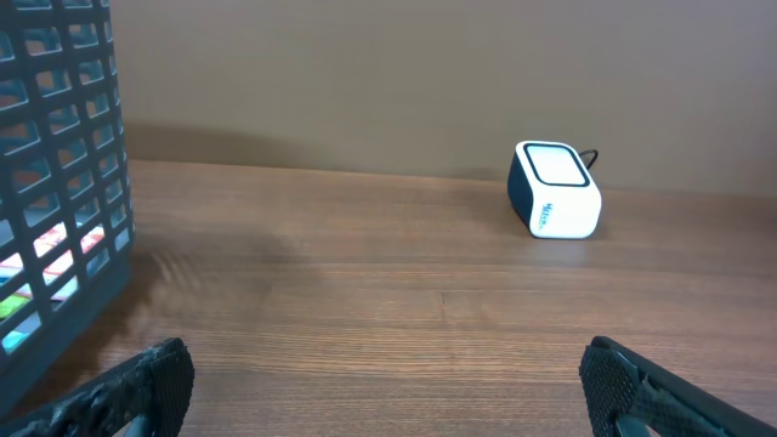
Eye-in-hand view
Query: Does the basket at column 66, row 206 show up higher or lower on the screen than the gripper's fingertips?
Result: higher
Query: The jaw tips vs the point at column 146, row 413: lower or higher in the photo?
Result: higher
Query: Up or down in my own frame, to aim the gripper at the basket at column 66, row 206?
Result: down
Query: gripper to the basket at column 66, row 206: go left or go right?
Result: left
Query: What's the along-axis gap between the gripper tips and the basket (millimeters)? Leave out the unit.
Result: 168
